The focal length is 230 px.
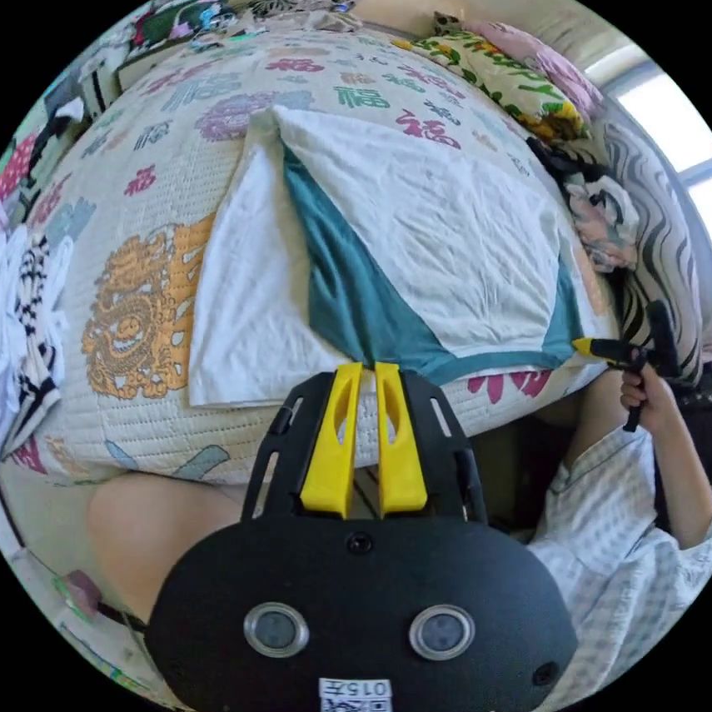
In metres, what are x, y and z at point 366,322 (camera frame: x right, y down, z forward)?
(0.009, -0.028, 0.197)

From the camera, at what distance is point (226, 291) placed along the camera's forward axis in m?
0.178

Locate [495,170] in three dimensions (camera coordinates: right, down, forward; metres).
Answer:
(0.245, -0.336, 0.293)

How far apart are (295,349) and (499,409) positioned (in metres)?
0.253

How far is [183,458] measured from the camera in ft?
0.517

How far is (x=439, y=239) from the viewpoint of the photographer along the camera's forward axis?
23.1 centimetres

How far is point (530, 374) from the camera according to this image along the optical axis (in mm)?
268

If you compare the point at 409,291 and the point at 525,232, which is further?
the point at 525,232

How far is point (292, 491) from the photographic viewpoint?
0.062 metres

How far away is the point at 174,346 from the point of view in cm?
16.6

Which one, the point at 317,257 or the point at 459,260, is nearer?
the point at 317,257

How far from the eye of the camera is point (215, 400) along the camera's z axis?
161 millimetres

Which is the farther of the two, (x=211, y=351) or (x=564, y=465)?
(x=564, y=465)

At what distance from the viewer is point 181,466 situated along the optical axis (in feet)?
0.517

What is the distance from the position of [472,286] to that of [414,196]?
123 millimetres

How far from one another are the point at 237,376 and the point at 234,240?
124mm

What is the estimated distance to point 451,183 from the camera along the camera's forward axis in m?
0.244

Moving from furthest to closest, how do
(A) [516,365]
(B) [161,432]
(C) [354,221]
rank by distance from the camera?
(A) [516,365] > (C) [354,221] > (B) [161,432]

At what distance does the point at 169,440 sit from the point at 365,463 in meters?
0.176

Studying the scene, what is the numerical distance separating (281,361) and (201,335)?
0.071m

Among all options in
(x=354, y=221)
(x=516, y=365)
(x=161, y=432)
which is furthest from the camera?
(x=516, y=365)

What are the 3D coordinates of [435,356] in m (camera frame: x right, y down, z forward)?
(0.075, 0.001, 0.214)

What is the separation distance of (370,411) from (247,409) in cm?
10.3
